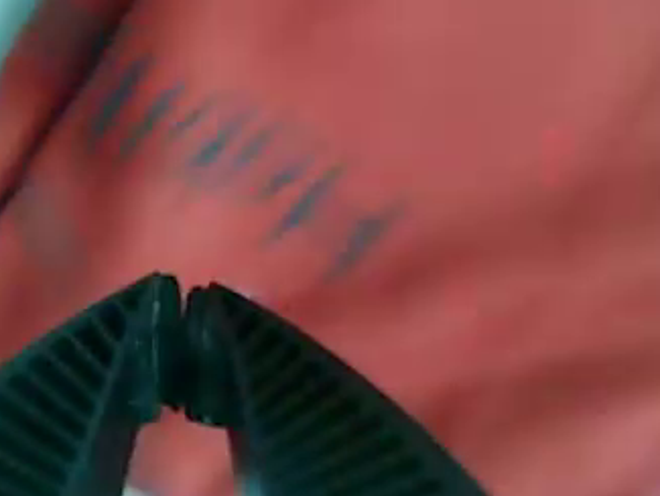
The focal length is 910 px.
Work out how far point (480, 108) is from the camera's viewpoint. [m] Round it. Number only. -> 0.20
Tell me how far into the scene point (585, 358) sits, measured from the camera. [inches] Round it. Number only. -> 9
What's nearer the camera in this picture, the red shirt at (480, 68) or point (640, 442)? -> red shirt at (480, 68)
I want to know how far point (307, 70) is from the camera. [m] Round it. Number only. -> 0.19
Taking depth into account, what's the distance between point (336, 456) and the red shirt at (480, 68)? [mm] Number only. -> 121
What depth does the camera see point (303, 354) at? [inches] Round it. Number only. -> 5
